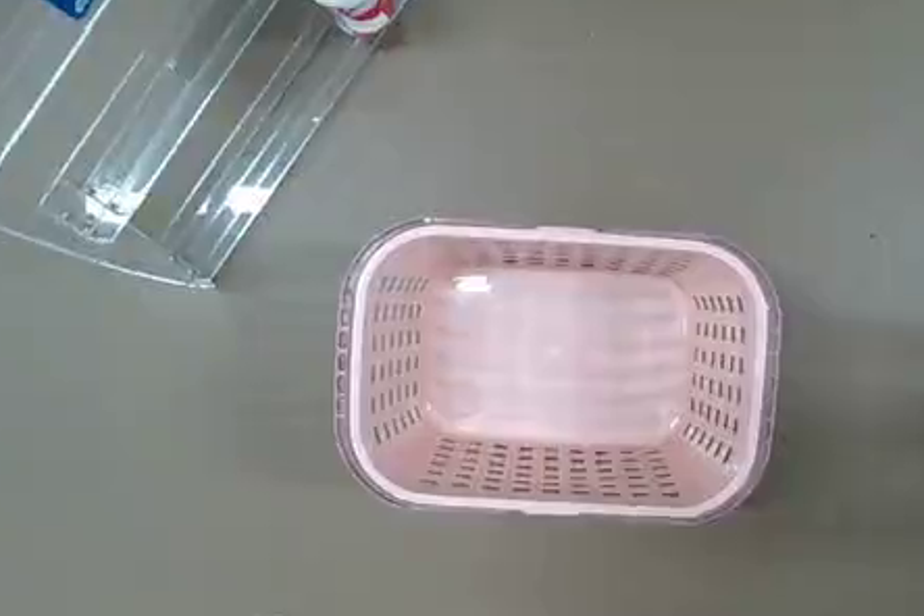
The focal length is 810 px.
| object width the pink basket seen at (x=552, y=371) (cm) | 19.9 |
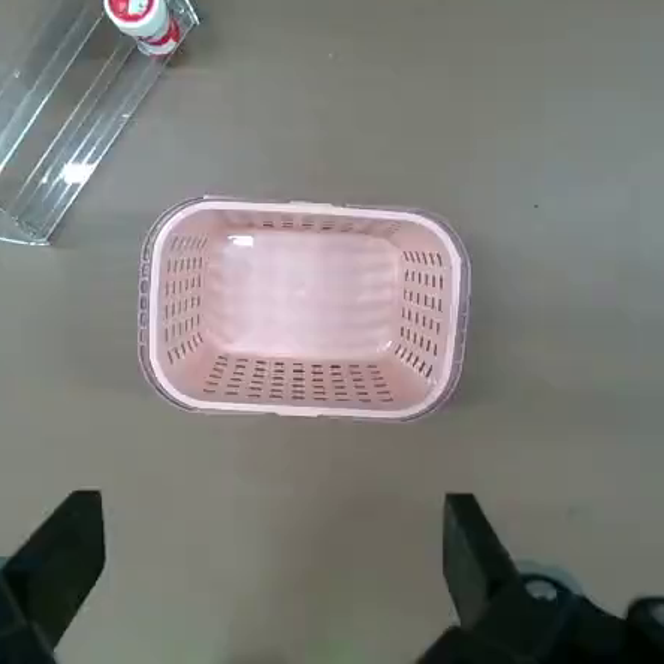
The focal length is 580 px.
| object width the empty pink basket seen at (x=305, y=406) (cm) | 19.8 |
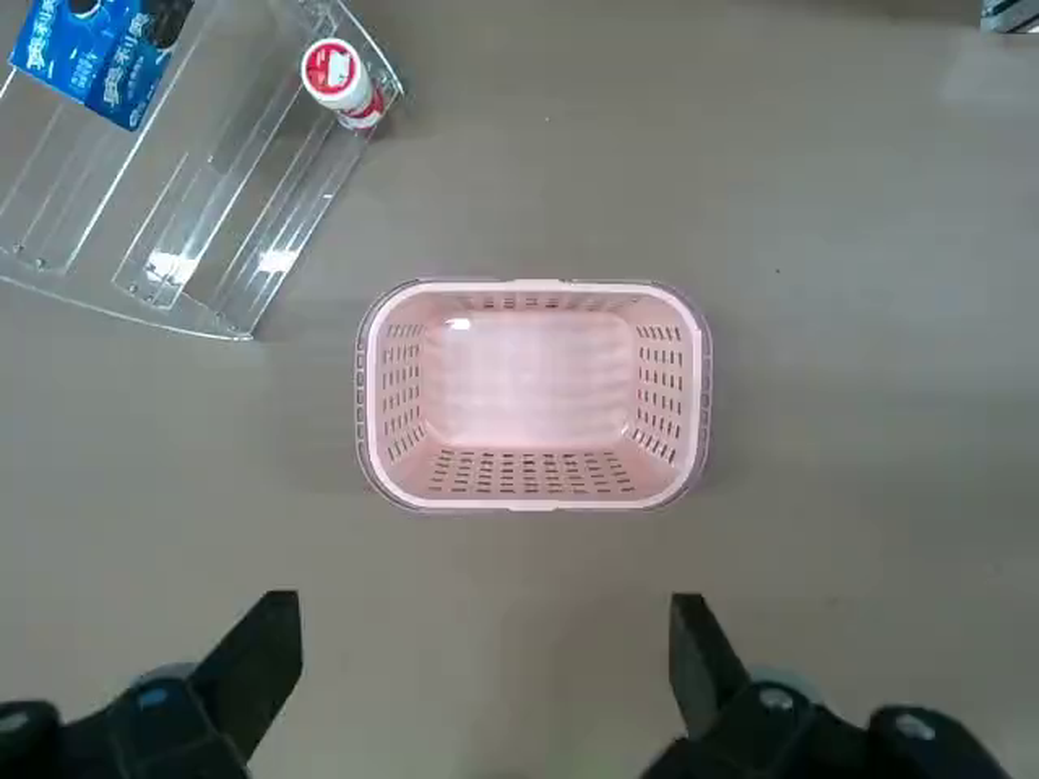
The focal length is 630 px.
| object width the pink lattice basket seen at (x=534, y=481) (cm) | 19.9 |
